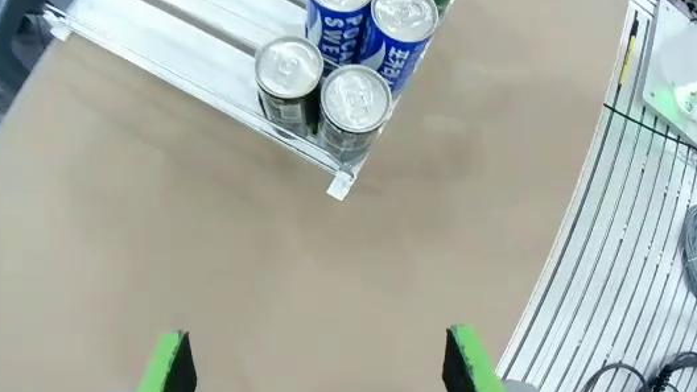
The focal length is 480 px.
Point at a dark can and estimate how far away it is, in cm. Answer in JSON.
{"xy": [287, 64], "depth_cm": 34.6}
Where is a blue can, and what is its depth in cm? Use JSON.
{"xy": [404, 13], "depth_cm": 33.7}
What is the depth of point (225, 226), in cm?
45.1
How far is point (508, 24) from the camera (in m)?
0.499
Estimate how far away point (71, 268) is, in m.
0.436
